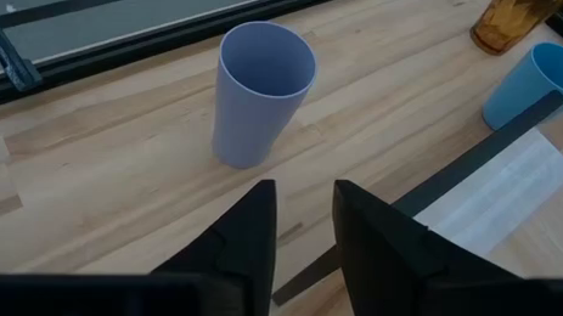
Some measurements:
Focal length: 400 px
Question: In this image, is the blue cup at [533, 73] less than 30 inches from the tips of the fingers? (Y/N)
Answer: Y.

Question: In this image, is the white strip at [482, 209] less than 4 inches from the tips of the fingers? (Y/N)
Answer: N.

